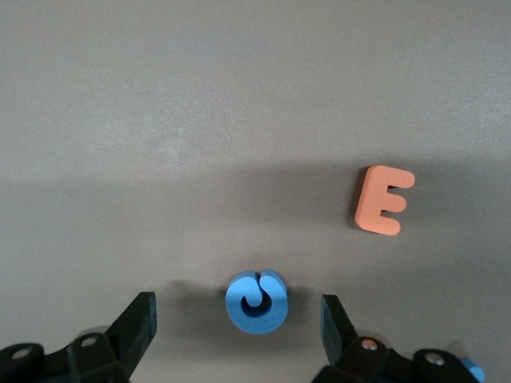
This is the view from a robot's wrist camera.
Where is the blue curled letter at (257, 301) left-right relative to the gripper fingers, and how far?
right: 1.0cm
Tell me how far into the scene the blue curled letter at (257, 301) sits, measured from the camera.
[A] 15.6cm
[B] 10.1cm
A
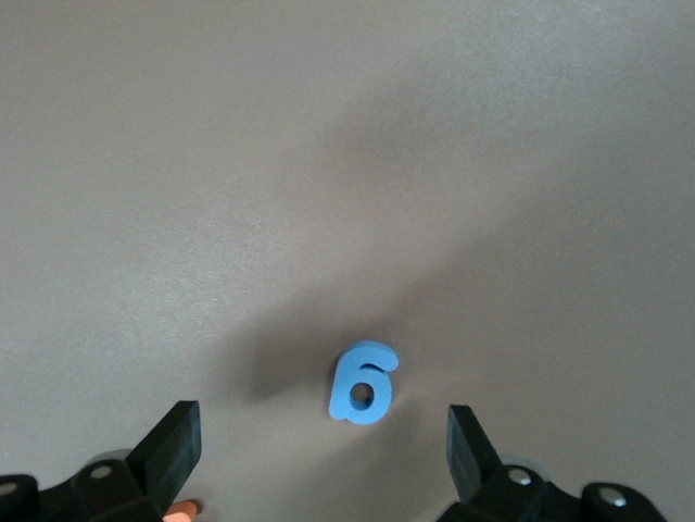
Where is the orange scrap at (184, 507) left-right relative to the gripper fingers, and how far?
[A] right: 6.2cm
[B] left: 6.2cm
B
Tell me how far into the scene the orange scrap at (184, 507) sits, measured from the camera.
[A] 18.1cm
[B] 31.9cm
A
